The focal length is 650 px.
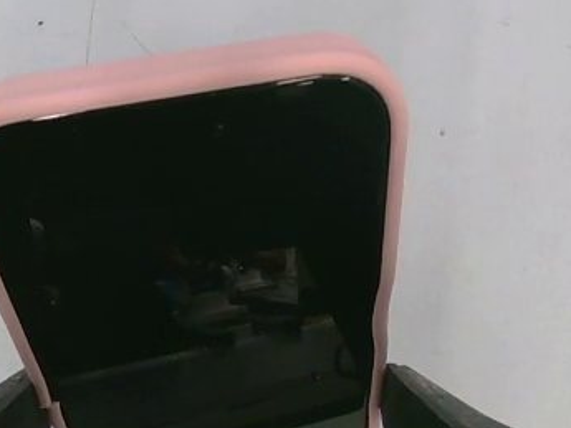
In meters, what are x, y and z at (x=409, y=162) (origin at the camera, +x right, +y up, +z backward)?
(0.052, 0.021, -0.286)

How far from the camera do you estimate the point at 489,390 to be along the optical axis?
0.856ft

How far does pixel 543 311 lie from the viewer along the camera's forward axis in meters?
0.27

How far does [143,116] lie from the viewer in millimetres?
100

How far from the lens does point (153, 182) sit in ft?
0.35

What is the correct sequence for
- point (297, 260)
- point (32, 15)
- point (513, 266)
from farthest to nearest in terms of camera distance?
point (32, 15)
point (513, 266)
point (297, 260)

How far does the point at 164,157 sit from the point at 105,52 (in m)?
0.21

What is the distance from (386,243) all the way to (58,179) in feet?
0.20

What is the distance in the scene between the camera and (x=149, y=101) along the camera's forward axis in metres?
0.10

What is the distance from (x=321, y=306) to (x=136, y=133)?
0.169ft

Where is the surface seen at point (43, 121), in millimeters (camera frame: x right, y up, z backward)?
(-37, 14, -97)

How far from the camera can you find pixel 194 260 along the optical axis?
0.383 feet

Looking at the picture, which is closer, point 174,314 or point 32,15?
point 174,314

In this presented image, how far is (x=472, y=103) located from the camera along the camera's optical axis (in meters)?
0.29

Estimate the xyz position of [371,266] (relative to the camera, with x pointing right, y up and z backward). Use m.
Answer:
(0.016, -0.010, -0.126)

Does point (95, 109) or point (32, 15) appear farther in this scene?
point (32, 15)

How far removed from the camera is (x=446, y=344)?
26.5 cm

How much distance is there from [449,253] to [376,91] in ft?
0.60

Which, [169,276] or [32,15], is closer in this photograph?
[169,276]

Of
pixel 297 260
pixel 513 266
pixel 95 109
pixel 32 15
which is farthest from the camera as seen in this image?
pixel 32 15

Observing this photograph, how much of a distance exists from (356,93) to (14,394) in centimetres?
8.4

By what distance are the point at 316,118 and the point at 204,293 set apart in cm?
4.0

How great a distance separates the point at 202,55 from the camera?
0.10 metres
